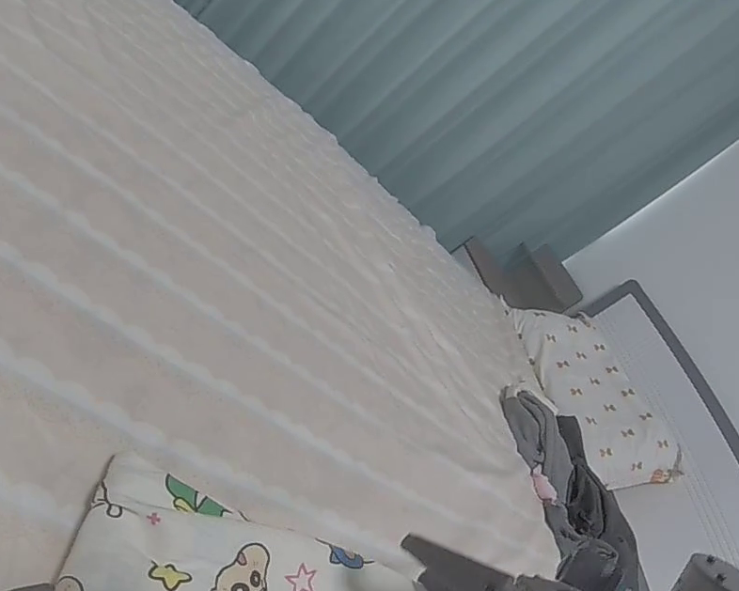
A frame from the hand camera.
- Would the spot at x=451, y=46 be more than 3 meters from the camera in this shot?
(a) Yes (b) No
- b
